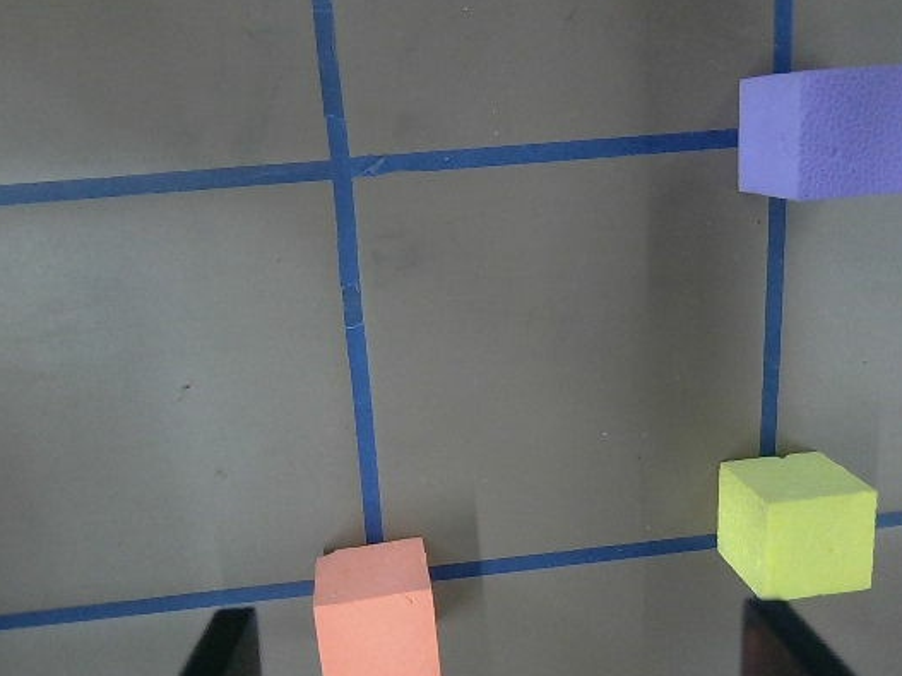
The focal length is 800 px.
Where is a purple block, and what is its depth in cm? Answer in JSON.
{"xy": [834, 132], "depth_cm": 36.7}
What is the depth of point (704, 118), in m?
0.424
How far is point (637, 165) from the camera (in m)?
0.426
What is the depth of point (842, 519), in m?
0.422
